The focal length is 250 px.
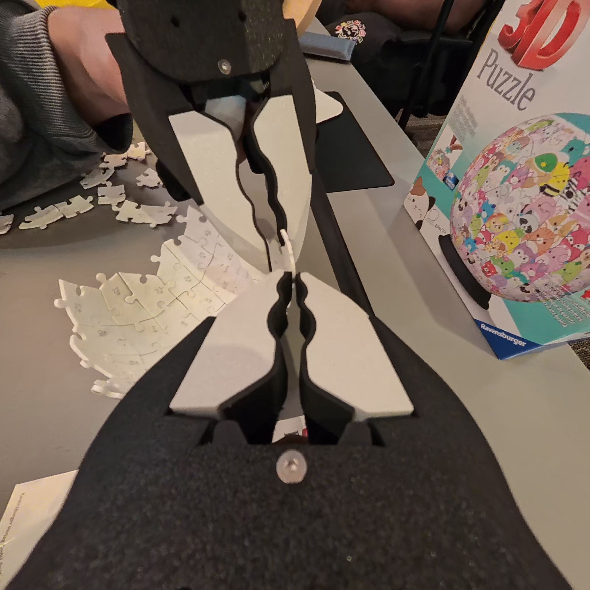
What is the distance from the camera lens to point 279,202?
14.4 cm

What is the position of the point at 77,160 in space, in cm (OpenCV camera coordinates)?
(-21.2, -13.1, 24.2)

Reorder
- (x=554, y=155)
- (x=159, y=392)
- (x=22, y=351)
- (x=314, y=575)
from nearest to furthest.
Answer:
(x=314, y=575) < (x=159, y=392) < (x=554, y=155) < (x=22, y=351)

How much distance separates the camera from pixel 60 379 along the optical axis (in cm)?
18.4

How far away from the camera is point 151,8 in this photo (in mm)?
103

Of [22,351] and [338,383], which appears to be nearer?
[338,383]

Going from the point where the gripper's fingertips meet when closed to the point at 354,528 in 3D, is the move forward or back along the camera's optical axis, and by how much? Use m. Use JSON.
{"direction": "back", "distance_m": 0.101}

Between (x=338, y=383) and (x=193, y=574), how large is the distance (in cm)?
4.6

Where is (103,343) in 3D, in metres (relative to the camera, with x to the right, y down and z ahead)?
(-0.116, 0.029, 0.150)

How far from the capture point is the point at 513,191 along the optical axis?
173 mm

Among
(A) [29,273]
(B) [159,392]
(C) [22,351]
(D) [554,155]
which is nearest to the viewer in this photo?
(B) [159,392]

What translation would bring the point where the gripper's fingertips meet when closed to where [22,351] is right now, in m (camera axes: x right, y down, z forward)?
(-0.212, 0.054, 0.050)

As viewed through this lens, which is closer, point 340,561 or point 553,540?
point 340,561

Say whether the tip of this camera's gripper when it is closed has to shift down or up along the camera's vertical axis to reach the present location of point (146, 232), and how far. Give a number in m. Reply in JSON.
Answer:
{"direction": "up", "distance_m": 0.055}

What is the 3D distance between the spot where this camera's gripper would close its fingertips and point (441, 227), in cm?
18.5

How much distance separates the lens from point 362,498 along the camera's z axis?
0.045 meters

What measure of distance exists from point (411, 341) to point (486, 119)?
17.6 centimetres

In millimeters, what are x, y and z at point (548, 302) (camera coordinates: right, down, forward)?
(167, 5, 163)

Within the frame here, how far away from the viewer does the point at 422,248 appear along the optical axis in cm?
26.4

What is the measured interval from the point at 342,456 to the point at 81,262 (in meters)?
0.290

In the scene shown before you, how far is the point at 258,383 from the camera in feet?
0.227

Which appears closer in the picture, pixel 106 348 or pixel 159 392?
pixel 159 392

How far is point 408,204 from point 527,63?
138 millimetres

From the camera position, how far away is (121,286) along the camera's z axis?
6.81 inches

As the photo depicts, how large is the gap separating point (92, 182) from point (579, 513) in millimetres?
514

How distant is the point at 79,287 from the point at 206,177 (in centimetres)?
10.4

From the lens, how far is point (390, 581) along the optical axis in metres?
0.037
